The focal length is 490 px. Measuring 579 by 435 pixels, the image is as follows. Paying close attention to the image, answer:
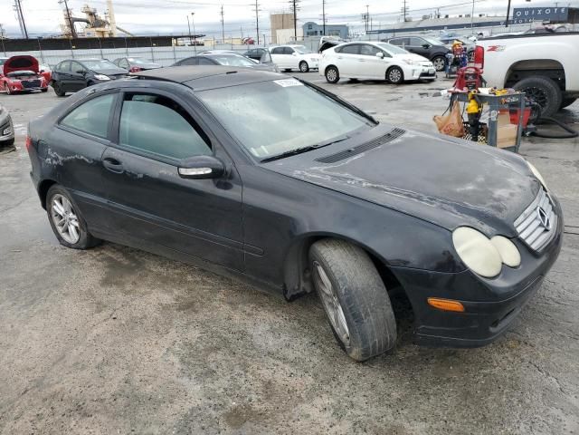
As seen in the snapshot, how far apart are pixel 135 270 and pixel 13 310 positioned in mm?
899

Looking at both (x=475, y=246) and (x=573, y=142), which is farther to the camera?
(x=573, y=142)

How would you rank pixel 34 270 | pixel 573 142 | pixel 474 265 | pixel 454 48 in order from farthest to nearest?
pixel 454 48 > pixel 573 142 > pixel 34 270 > pixel 474 265

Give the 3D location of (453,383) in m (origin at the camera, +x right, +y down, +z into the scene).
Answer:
(0.83, 0.84, 2.49)

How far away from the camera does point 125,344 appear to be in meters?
2.99

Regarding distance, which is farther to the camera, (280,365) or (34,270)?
(34,270)

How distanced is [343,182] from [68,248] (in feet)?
9.90

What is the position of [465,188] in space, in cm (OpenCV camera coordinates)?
(94, -15, 262)

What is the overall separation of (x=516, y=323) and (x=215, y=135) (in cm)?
214

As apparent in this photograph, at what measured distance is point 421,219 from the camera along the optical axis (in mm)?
2330

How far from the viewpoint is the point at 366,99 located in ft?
44.4

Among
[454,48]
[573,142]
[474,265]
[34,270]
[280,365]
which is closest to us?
[474,265]

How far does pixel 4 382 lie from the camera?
2.72 meters

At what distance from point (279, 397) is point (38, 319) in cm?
188

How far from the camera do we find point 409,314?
10.0 feet

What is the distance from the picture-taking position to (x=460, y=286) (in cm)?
223

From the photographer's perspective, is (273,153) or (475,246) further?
(273,153)

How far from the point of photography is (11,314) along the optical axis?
3424 millimetres

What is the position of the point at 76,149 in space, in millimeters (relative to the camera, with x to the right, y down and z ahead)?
(-1677, -538, 3865)

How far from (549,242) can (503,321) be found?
1.79 feet

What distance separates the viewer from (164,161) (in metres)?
3.26

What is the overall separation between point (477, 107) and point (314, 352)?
14.7ft

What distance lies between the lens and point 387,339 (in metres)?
2.52
